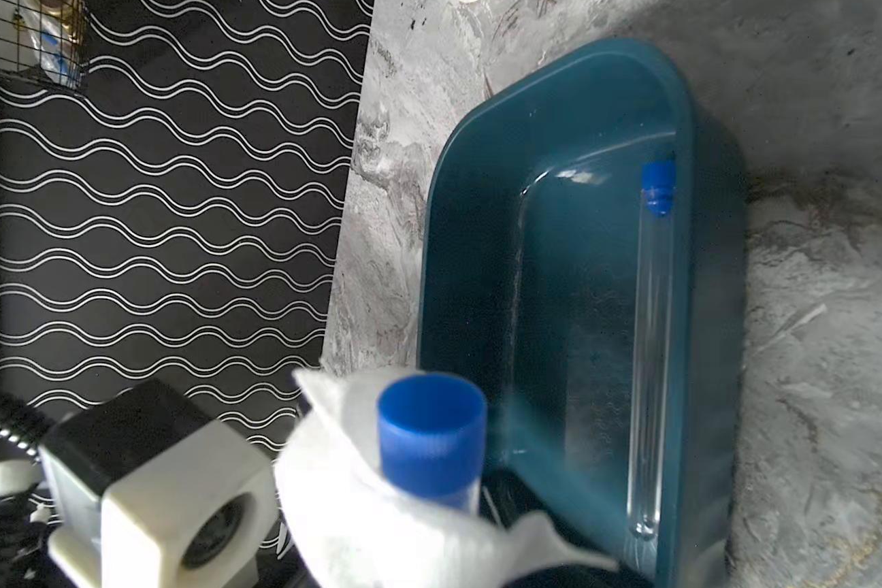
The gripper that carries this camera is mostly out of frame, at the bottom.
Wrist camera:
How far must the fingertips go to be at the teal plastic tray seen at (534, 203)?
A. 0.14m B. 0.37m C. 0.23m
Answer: C. 0.23m
